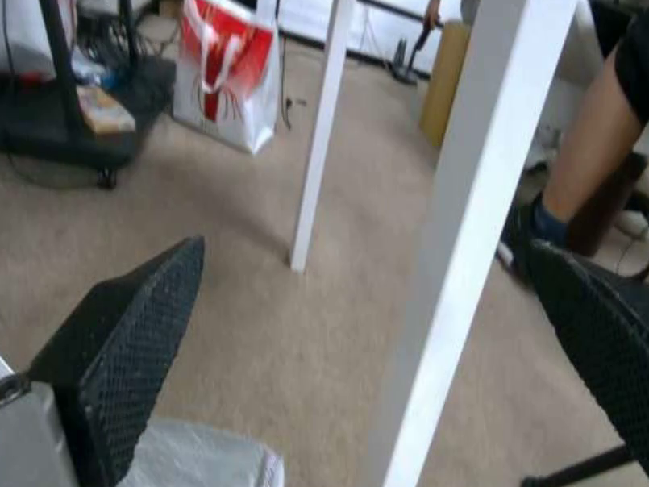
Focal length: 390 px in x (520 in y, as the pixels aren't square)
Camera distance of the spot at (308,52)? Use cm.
The depth is 260.1 centimetres.

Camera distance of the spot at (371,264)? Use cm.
The depth is 94.5 centimetres.

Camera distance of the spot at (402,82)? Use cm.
The depth is 271.0 centimetres.

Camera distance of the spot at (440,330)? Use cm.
The depth is 23.0 centimetres.

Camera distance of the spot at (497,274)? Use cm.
The depth is 105.7 centimetres.

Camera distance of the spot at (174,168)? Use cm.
The depth is 105.5 centimetres.

